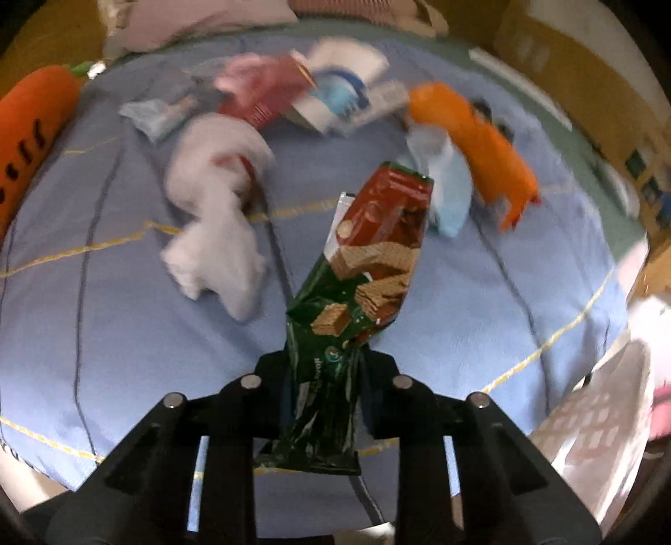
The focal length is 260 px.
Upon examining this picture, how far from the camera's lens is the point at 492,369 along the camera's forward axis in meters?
0.130

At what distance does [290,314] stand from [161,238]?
0.112 metres

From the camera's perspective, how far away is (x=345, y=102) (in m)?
0.170

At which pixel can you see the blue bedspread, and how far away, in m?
[126, 315], 0.119 m

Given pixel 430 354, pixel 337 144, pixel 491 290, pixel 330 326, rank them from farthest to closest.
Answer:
pixel 337 144 > pixel 491 290 > pixel 430 354 > pixel 330 326

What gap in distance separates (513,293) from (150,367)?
24.5 cm

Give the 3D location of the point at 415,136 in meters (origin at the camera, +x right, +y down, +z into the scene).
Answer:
(0.069, -0.102, 0.169)

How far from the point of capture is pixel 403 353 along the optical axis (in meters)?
0.131

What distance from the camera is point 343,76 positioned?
164 mm

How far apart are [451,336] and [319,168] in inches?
5.87

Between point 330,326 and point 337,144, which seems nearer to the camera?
point 330,326

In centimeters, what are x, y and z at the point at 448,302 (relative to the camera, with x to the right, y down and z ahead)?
(7.7, 2.1, 14.8)

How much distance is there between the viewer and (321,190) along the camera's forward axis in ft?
0.573

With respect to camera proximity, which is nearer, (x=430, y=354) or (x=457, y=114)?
(x=430, y=354)

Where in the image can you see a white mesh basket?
[600,432]

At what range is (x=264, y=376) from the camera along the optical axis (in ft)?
0.270

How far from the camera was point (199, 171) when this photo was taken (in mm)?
108

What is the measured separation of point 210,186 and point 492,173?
0.189 meters

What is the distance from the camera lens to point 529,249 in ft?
0.590
